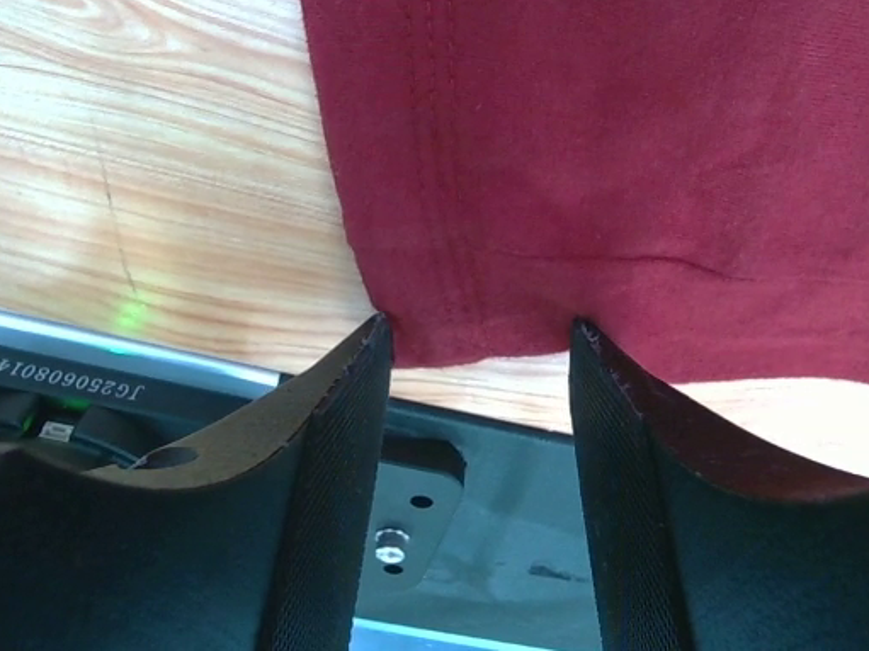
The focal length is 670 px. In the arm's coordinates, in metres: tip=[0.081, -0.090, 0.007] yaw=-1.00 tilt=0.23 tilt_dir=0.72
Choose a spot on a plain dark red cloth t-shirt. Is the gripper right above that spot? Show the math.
Plain dark red cloth t-shirt: pixel (672, 89)
Where the gripper would land: (477, 338)
Error right in the image ~ 0.033 m
Error up in the image ~ 0.060 m
Image right, in the arm's axes = (cos(yaw), sin(yaw)) = (cos(-1.00), sin(-1.00)) = (0.540, -0.841)
Image up, in the arm's axes = (-sin(yaw), cos(yaw)) = (0.841, 0.540)
Move = error right * image right + error up * image up = 0.033 * (0.540, -0.841) + 0.060 * (0.841, 0.540) = (0.068, 0.005) m
Target = tip + move = (0.081, -0.090) + (0.068, 0.005) = (0.149, -0.085) m
Length of the move = sqrt(0.068**2 + 0.005**2) = 0.068 m
Lined up (within 0.02 m)? 0.068 >= 0.02, so no
